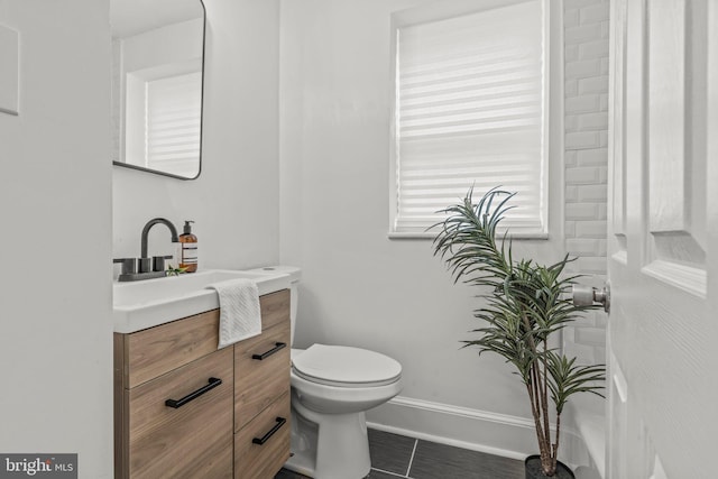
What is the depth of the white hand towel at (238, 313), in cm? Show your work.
Edges: (231, 279), (242, 340)
True size ≈ 20.3 cm
Size in pixels = √((242 - 231)² + (340 - 279)²) = 62 px
Focal length ≈ 360 px
Distance from the camera = focal length × true size / size in pixels = 360 × 20.3 / 62 = 117.9 cm
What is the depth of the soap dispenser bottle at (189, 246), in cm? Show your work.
Edges: (187, 220), (188, 273)
True size ≈ 21.9 cm
Size in pixels = √((188 - 187)² + (273 - 220)²) = 53 px
Distance from the camera = focal length × true size / size in pixels = 360 × 21.9 / 53 = 148.8 cm
